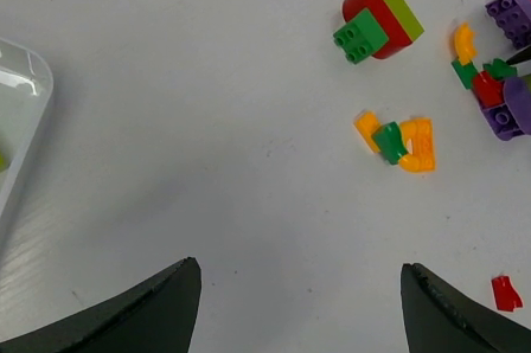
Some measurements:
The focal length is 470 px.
Query: Suppose I flip the picture like a mirror. Where does the purple brick at column 517, row 17 land relative to the green lego at column 362, row 37: left or right?
Result: left
Query: Which side of the purple brick at column 517, row 17 is the midpoint between the green lego at column 362, row 37 and the purple brick at column 517, row 17, right or left?
Result: left
